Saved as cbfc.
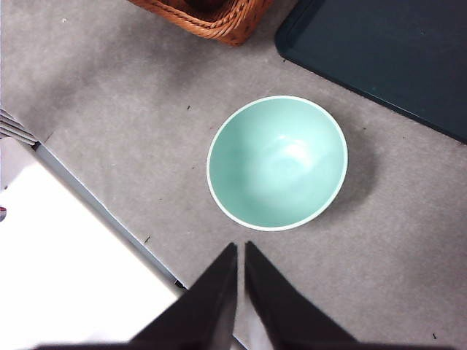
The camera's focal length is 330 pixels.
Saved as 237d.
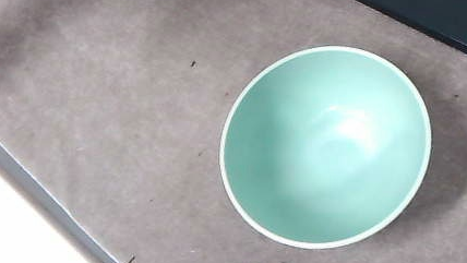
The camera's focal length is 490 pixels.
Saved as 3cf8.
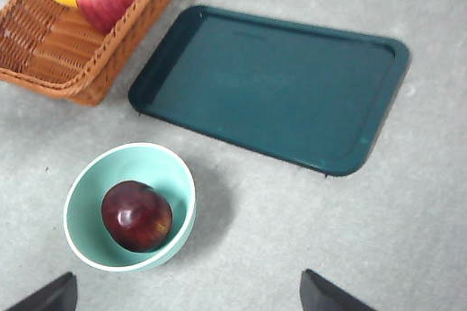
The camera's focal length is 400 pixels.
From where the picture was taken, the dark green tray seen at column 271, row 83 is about 427 millimeters away.
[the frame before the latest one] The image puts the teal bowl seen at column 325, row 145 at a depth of 332 millimeters.
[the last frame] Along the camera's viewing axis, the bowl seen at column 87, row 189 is 389 millimeters out.
